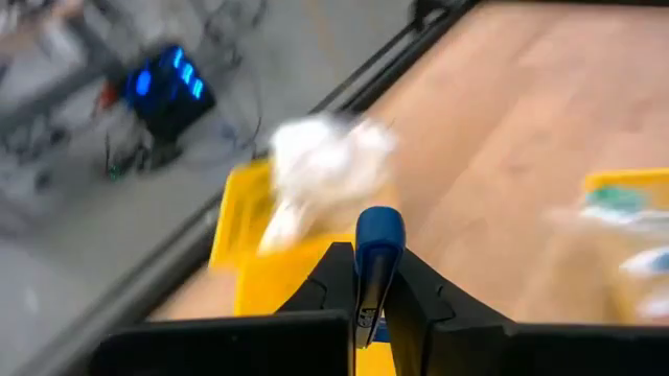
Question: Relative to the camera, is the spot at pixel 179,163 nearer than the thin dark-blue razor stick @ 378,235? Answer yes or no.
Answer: No

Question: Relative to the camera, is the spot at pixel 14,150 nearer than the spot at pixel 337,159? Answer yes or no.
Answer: No

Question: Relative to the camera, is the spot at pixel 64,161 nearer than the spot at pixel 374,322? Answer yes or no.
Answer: No

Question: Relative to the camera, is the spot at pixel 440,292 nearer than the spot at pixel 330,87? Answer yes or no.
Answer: Yes

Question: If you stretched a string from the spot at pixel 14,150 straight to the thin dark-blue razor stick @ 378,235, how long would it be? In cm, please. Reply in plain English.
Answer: My estimate is 298.1 centimetres.

